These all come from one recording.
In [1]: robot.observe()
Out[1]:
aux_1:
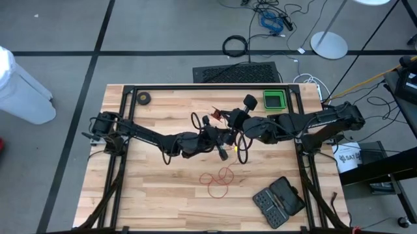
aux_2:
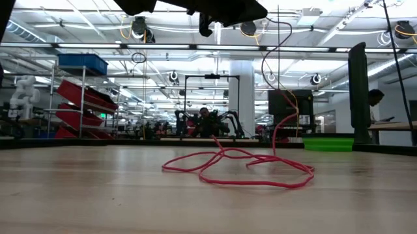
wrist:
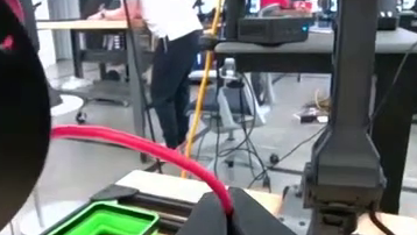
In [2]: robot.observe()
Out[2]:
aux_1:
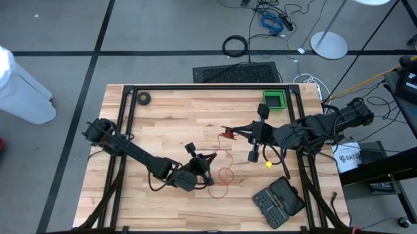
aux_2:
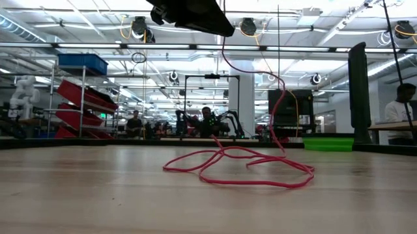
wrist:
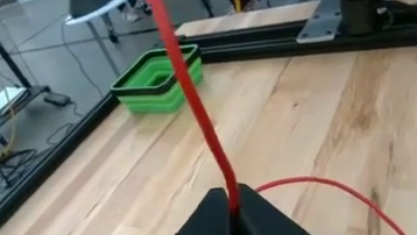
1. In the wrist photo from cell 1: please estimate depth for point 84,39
139.9 in
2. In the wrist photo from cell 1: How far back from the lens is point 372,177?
16.8 in
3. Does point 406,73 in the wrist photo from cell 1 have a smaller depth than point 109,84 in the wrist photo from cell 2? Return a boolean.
True
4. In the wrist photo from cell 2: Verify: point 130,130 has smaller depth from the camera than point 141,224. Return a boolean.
False
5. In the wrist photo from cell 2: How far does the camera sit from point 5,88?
111.5 in
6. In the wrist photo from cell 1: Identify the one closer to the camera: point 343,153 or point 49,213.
Point 343,153
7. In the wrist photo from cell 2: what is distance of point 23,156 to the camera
89.4 in
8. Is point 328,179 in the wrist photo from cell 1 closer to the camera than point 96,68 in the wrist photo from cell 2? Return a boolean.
True
